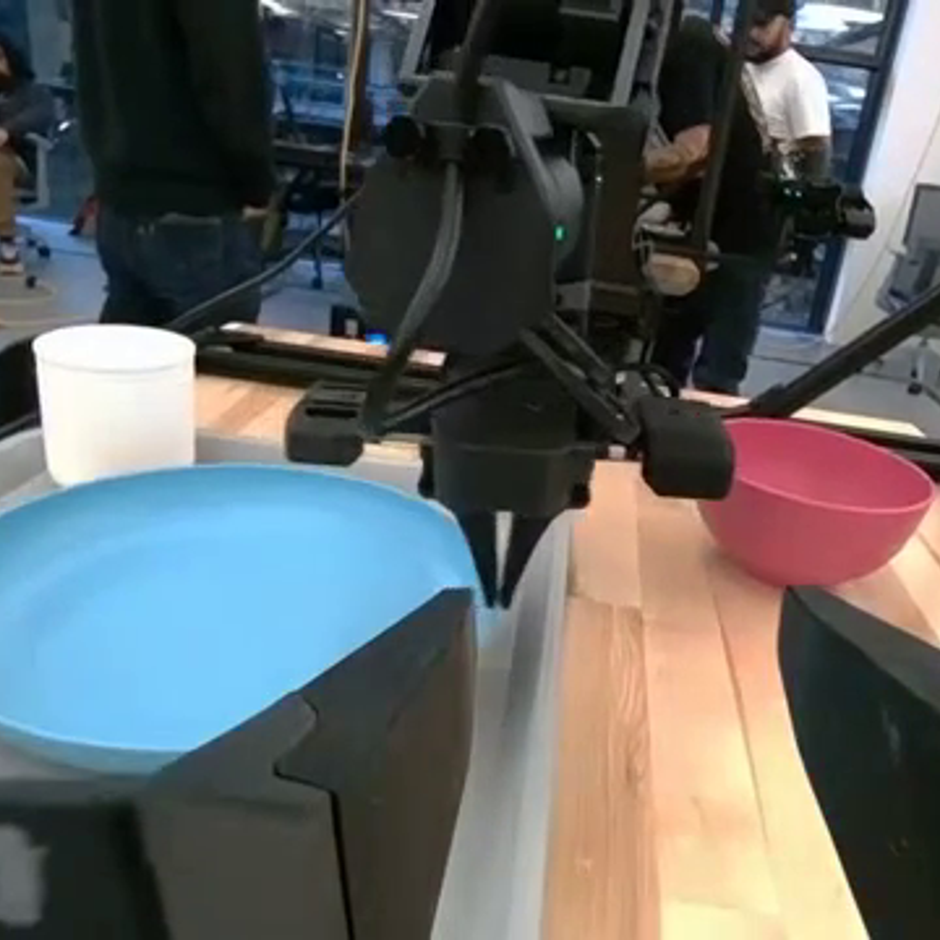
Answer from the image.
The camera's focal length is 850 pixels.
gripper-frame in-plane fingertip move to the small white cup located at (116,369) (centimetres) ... 25.8 left / 4.7 down
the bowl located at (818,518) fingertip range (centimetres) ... 38.2
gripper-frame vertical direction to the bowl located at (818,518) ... down
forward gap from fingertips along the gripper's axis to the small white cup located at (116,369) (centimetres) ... 36.2
